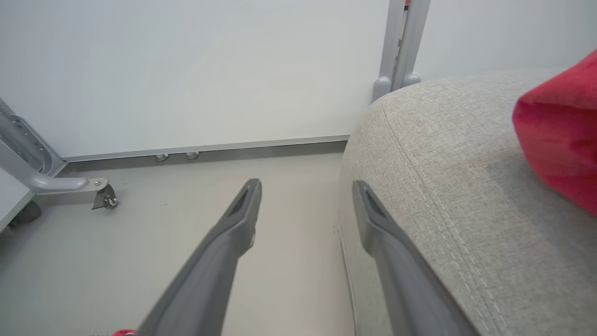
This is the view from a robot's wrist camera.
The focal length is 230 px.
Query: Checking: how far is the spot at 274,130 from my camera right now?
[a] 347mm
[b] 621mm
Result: [b]
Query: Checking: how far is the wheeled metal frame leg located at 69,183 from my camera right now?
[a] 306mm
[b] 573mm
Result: [b]
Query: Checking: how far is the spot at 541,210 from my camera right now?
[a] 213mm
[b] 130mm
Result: [b]
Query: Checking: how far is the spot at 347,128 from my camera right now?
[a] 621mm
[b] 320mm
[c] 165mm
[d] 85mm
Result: [a]
